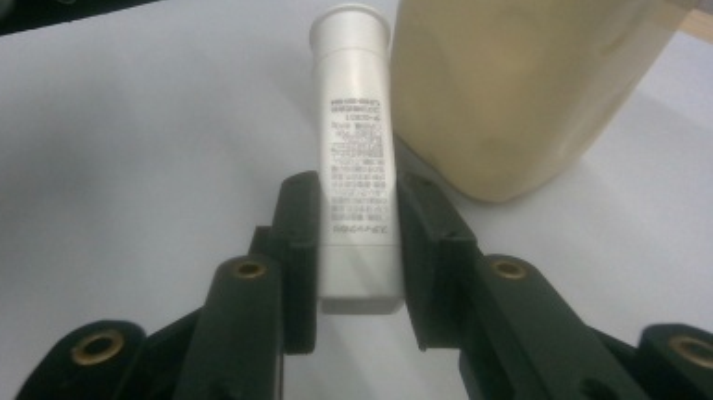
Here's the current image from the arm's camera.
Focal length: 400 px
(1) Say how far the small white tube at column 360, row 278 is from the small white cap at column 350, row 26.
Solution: About 6.1 cm apart.
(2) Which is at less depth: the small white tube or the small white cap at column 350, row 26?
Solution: The small white tube is nearer.
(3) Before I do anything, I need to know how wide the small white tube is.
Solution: 1.5 cm wide.
